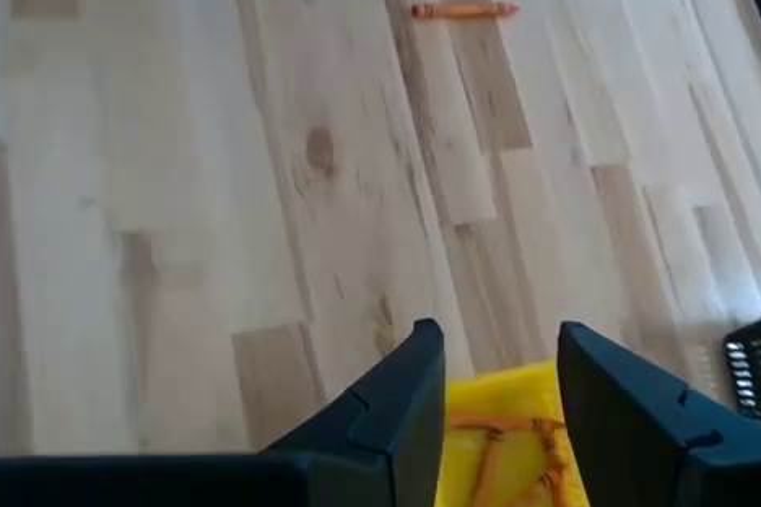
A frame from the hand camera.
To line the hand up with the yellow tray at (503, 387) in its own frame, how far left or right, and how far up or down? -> It's 1.3cm right and 11.8cm down in the gripper's frame.
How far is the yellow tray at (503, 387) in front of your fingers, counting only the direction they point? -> About 15.3cm, forward only.
